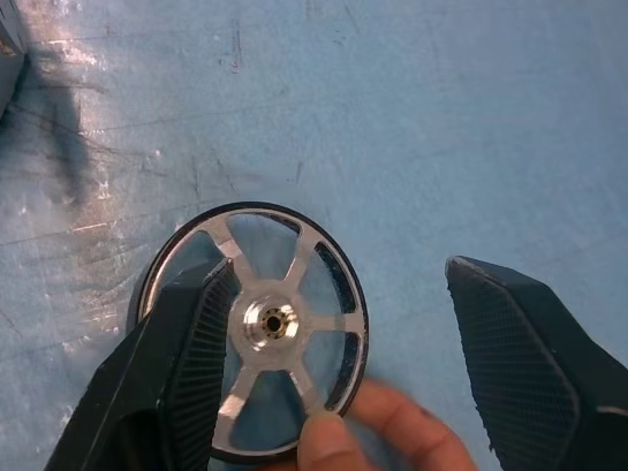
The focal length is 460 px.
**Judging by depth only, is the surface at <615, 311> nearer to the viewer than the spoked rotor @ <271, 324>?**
No.

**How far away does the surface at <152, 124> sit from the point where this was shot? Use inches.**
About 6.8 in.

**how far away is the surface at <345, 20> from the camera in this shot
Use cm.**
22.8 cm or so.

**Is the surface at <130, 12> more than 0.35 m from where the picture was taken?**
No.

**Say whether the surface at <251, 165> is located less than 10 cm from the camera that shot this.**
No.

